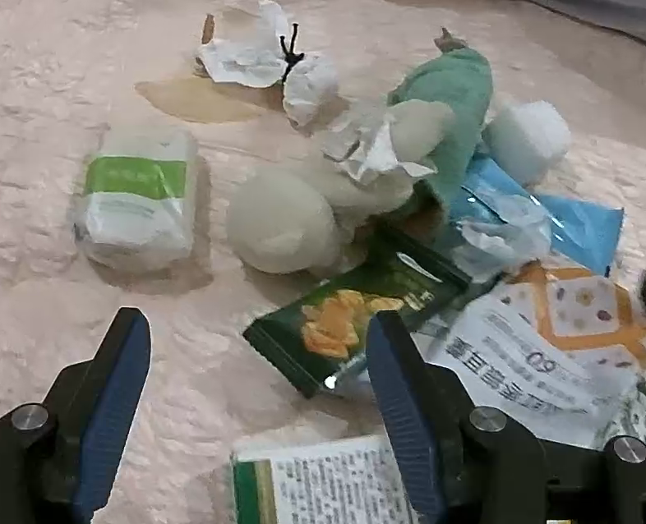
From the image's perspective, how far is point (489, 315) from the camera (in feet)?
0.68

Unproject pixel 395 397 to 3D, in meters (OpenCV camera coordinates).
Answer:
(0.015, 0.028, 0.102)

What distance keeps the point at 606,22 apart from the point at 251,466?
402 mm

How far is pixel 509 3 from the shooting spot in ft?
1.19

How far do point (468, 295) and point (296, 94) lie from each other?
6.01 inches

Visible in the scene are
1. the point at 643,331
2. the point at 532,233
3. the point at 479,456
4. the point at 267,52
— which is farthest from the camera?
the point at 267,52

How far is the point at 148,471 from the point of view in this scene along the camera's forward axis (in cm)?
18.0

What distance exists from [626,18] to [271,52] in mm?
290

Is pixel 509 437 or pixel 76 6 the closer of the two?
pixel 509 437

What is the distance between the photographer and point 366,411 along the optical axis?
0.21 meters

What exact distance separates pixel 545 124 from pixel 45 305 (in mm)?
283

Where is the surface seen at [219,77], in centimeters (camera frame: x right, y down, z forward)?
(-6.2, -11.3, 29.3)

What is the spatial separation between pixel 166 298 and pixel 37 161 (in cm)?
10.9

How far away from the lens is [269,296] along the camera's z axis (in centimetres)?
23.3

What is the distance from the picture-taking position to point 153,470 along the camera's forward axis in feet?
0.59

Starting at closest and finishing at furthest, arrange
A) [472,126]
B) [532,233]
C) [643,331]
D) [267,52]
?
[643,331] → [532,233] → [472,126] → [267,52]

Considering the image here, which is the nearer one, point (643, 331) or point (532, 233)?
point (643, 331)

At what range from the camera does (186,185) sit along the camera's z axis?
0.24m

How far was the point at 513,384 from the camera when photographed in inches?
7.31

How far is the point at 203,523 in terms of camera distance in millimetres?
172

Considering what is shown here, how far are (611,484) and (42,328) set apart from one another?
0.702 feet

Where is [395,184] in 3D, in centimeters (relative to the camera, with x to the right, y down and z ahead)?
(3.0, -3.2, 20.7)

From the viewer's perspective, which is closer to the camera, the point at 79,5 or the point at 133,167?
the point at 133,167
